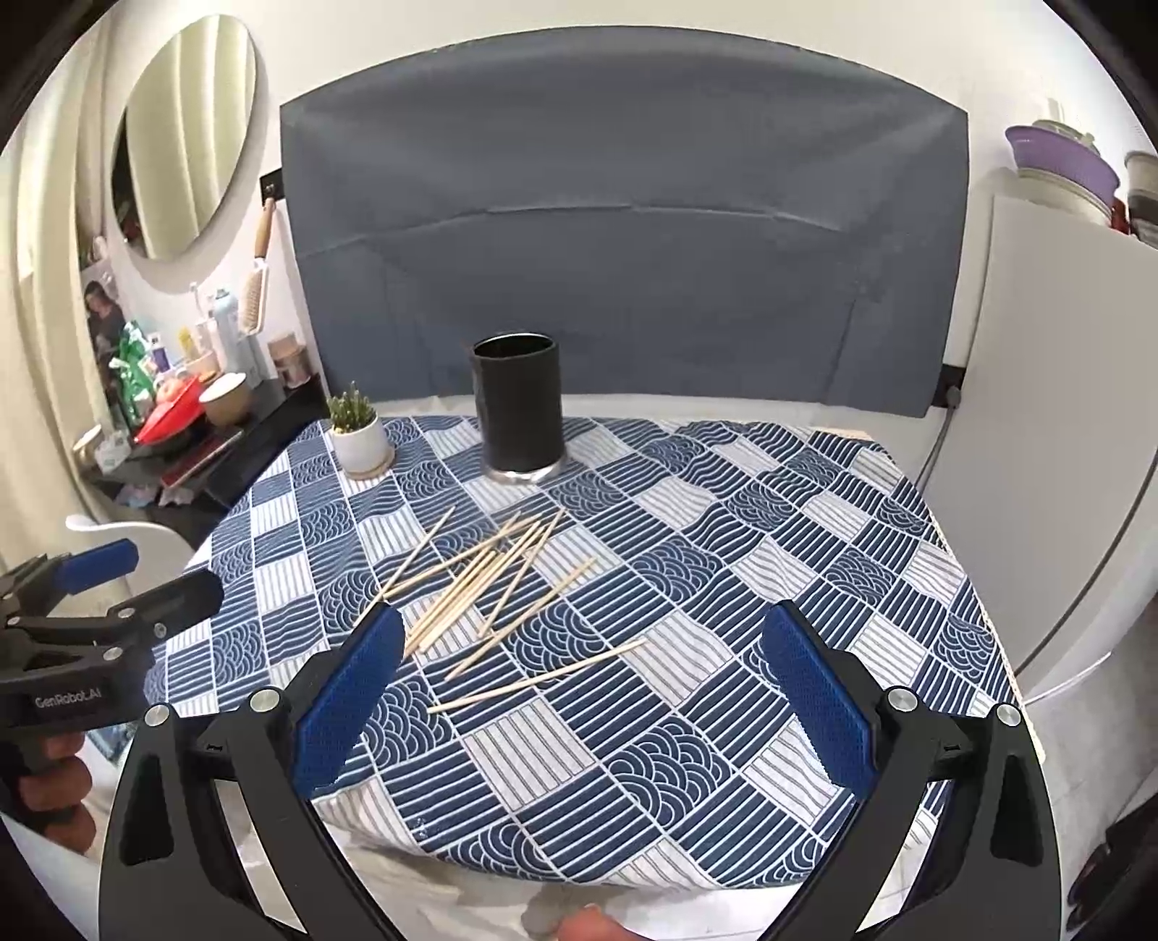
If the right half of the photo were blacked out, could you still see the plant?
Answer: yes
To spot the plant near the end of an edge-to-edge sweep of the photo, should the sweep begin at the left or right edge?
Answer: right
